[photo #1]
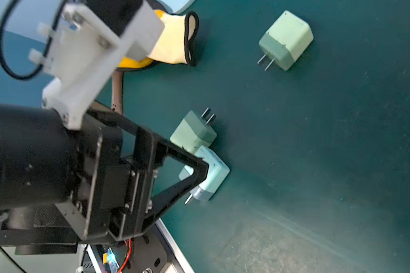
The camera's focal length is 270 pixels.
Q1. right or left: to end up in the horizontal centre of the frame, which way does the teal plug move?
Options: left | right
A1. left

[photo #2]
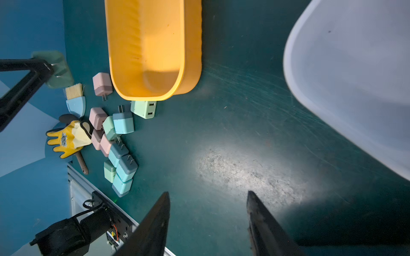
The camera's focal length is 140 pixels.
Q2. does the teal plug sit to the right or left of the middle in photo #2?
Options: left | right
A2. left

